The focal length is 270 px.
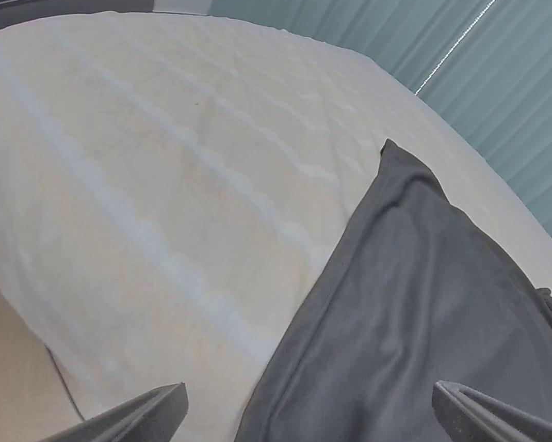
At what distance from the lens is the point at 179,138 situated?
197 mm

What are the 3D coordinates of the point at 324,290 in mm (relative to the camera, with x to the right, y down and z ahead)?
(30, 43, 158)

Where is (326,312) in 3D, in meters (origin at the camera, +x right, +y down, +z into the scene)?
(0.029, 0.053, 0.149)

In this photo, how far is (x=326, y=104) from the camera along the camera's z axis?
386mm

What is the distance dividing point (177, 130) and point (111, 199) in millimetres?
84

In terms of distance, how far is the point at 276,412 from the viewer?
10.9cm

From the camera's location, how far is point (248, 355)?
12.2 centimetres

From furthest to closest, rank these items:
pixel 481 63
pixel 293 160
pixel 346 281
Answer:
pixel 481 63
pixel 293 160
pixel 346 281

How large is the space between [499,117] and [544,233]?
0.711m

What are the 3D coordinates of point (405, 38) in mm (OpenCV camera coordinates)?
(716, -1087, 1313)

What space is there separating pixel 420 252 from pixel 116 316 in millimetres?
234

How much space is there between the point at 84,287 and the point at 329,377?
0.446 feet

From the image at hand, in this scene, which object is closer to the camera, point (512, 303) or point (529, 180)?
point (512, 303)

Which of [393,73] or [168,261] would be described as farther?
[393,73]

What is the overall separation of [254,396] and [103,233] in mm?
113

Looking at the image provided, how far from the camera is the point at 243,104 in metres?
0.276

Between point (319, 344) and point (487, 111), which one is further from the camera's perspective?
point (487, 111)

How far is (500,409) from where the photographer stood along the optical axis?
0.047 meters

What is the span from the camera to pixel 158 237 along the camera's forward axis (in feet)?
0.463

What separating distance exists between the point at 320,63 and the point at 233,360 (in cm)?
63.5

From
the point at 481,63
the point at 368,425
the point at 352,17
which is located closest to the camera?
the point at 368,425

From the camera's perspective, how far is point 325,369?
0.125 m

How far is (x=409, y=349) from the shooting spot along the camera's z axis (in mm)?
145
